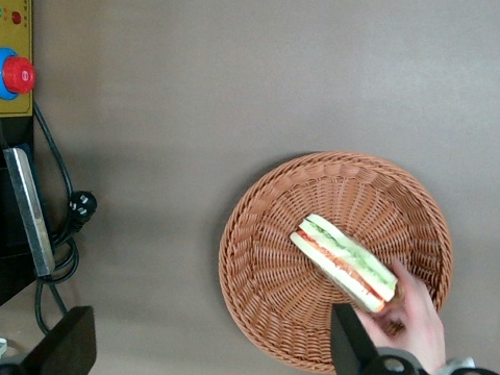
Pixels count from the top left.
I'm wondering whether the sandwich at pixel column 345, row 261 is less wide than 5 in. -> Yes
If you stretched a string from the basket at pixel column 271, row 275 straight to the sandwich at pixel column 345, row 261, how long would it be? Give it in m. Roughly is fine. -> My estimate is 0.12 m.
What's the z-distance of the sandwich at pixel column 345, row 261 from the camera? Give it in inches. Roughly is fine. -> Approximately 19 in.
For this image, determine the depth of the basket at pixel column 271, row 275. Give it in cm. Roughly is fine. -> Its depth is about 56 cm.
